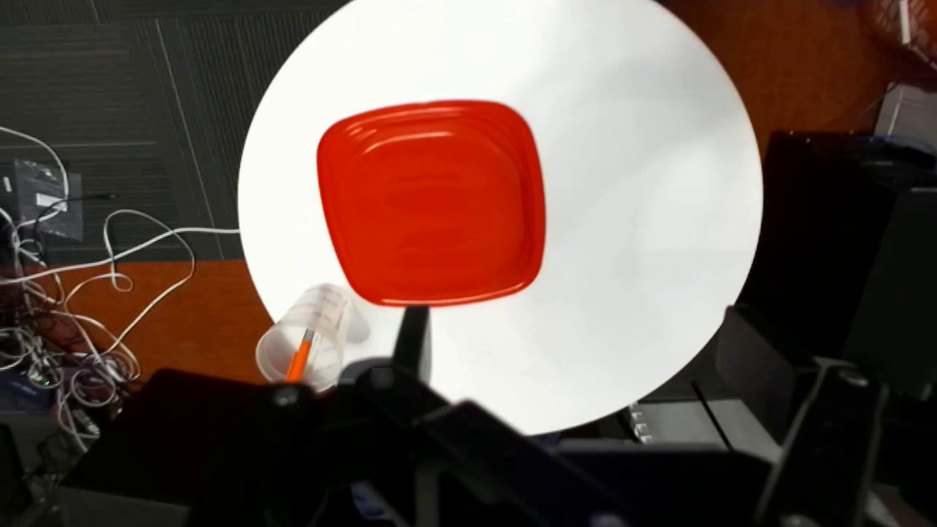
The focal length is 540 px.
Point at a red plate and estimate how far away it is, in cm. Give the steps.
Position in the image: (430, 181)
Edges: (325, 216), (543, 192)
Size in pixels = √((543 - 325)² + (216 - 192)²) = 219 px
Real size ≈ 25.4 cm
Distance = focal length × real size / size in pixels = 540 × 25.4 / 219 = 62.6 cm
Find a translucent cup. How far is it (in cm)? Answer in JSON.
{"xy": [323, 313], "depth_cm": 59.7}
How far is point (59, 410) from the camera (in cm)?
159.0
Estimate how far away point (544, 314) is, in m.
0.703
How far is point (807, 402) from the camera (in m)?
0.099
